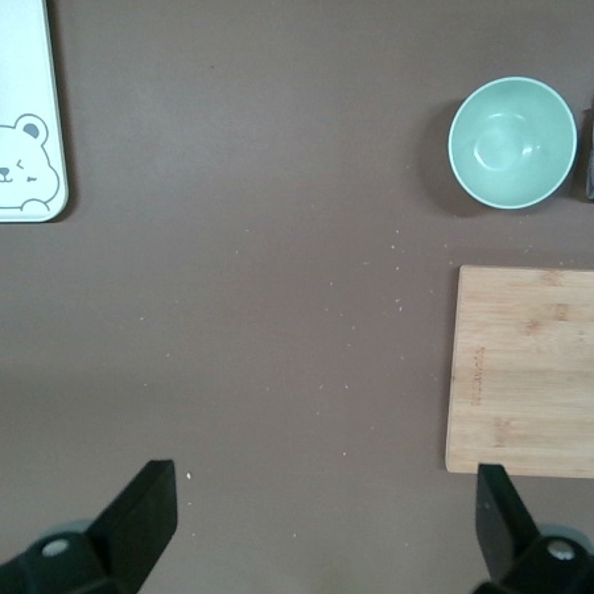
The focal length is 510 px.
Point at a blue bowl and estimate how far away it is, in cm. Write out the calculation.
Pixel: (512, 132)
Edges: (512, 77), (512, 207)
Apparent size = 207 - 77 = 130 px
Real size ≈ 12.1 cm
Distance = focal length × real size / apparent size = 510 × 12.1 / 130 = 47.5 cm
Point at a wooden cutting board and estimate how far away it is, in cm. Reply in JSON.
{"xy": [560, 350], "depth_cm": 55.6}
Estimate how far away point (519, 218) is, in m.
0.545
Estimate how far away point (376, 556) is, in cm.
62.2
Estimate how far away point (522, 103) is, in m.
0.491
